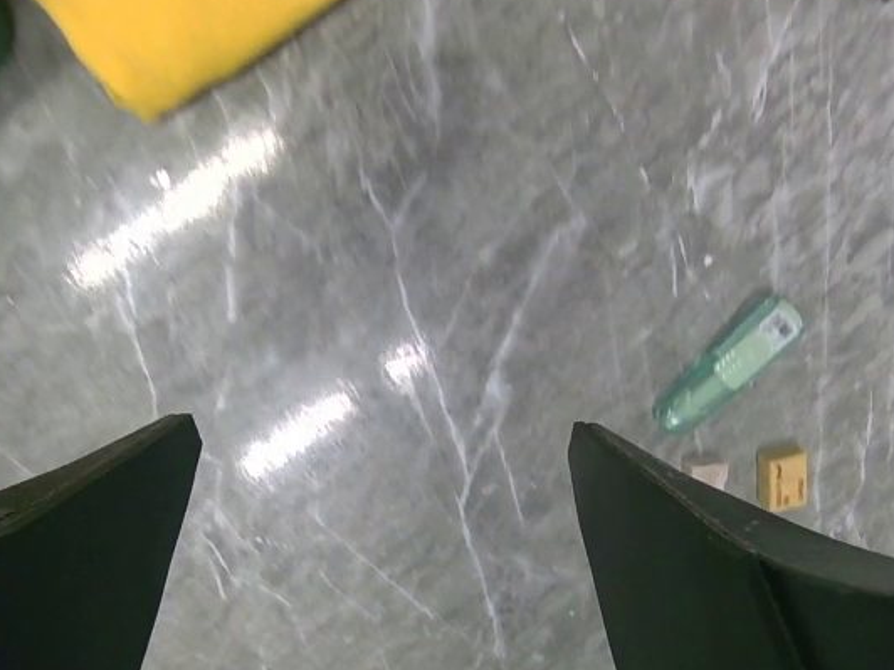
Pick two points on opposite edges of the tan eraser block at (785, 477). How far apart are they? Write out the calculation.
Real size ≈ 2.5 cm
Endpoints: (758, 477), (807, 477)
Size in pixels = 807 - 758 = 49 px
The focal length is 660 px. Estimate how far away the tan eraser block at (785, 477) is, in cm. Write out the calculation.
Depth = focal length · real size / size in pixels = 660 · 2.5 / 49 = 33.7 cm
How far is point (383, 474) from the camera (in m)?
0.333
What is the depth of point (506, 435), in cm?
33.5
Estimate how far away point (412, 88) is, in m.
0.279
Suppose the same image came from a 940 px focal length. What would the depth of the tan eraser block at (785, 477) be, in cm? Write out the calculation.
Depth = focal length · real size / size in pixels = 940 · 2.5 / 49 = 48.0 cm
